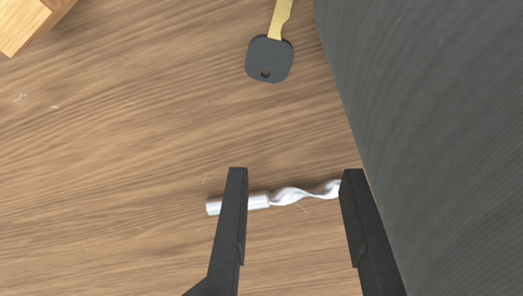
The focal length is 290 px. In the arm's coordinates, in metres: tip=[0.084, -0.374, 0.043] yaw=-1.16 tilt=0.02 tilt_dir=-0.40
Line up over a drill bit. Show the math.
Drill bit: pixel (280, 195)
Going straight down, the gripper lands at: (288, 118)
Gap right in the image ≈ -0.002 m
Gap up in the image ≈ -0.050 m
Image right, in the arm's axes = (cos(yaw), sin(yaw)) = (cos(-1.16), sin(-1.16)) = (0.399, -0.917)
Image up, in the arm's axes = (-sin(yaw), cos(yaw)) = (0.917, 0.399)
Move = gap right × image right + gap up × image up = -0.002 × (0.399, -0.917) + (-0.050) × (0.917, 0.399) = (-0.047, -0.018) m
New position = tip + move = (0.084, -0.374) + (-0.047, -0.018) = (0.037, -0.392) m
Length of the move = √((-0.047)² + (-0.018)²) = 0.050 m
Lined up before the move (within 0.02 m)? 0.050 ≥ 0.02, so no
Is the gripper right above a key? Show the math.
Key: pixel (271, 49)
Going straight down, the gripper lands at: (288, 118)
Gap right in the image ≈ -0.008 m
Gap up in the image ≈ 0.036 m
Image right, in the arm's axes = (cos(yaw), sin(yaw)) = (cos(-1.16), sin(-1.16)) = (0.399, -0.917)
Image up, in the arm's axes = (-sin(yaw), cos(yaw)) = (0.917, 0.399)
Move = gap right × image right + gap up × image up = -0.008 × (0.399, -0.917) + 0.036 × (0.917, 0.399) = (0.030, 0.022) m
New position = tip + move = (0.084, -0.374) + (0.030, 0.022) = (0.114, -0.352) m
Length of the move = √(0.030² + 0.022²) = 0.037 m
Lined up (within 0.02 m)? 0.037 ≥ 0.02, so no
